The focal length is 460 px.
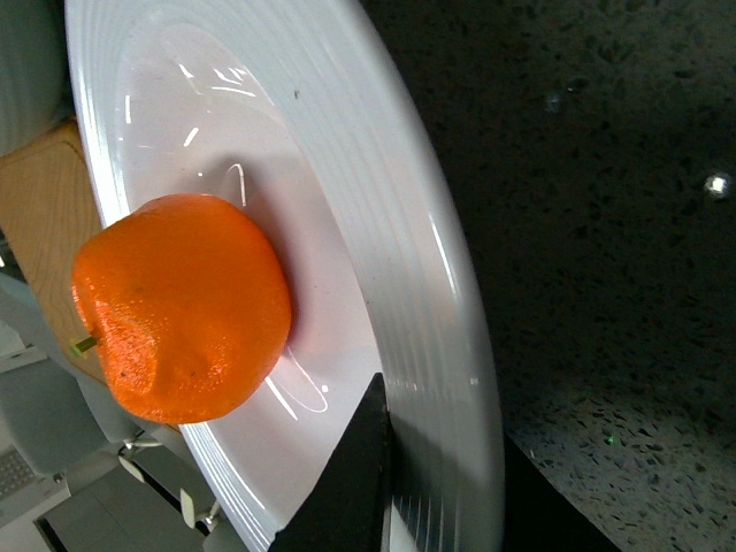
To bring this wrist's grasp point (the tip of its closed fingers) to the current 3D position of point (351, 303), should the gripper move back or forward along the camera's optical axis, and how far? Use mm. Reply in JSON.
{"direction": "forward", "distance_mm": 31}

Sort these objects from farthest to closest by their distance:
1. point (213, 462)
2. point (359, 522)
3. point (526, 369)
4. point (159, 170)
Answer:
1. point (213, 462)
2. point (159, 170)
3. point (526, 369)
4. point (359, 522)

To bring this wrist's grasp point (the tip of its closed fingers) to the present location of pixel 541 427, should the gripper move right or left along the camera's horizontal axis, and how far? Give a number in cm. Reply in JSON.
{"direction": "right", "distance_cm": 4.0}

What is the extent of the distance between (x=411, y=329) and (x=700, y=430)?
7.5 cm

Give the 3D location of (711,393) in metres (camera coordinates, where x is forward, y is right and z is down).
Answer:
(0.093, 0.070, 0.023)

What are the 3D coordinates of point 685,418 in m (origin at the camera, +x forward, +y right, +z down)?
(0.098, 0.069, 0.030)

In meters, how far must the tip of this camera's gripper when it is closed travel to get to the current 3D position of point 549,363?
0.041

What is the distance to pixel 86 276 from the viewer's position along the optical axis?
0.126 meters

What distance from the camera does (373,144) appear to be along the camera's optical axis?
0.062 m

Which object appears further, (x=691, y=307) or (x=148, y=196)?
(x=148, y=196)

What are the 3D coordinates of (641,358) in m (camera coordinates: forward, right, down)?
(0.099, 0.059, 0.017)

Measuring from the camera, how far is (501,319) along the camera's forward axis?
0.389ft

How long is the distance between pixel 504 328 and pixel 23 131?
23.9 cm

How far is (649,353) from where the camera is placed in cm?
9.7

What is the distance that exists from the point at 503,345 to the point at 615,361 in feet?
0.092

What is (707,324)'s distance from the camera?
3.43 inches

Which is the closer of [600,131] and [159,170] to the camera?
[600,131]

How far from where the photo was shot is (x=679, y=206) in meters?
0.081

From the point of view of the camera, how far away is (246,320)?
13.5 centimetres

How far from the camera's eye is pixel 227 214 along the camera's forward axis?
144 mm

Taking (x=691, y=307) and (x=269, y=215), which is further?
(x=269, y=215)

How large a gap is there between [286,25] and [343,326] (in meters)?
0.089

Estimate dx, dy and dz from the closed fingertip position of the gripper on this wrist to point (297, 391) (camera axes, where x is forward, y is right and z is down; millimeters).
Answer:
(72, -35, 19)

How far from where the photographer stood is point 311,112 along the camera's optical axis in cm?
6.9

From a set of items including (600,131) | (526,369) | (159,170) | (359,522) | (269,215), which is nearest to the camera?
(359,522)

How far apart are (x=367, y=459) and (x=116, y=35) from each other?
0.437 ft

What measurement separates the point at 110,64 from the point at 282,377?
0.121 meters
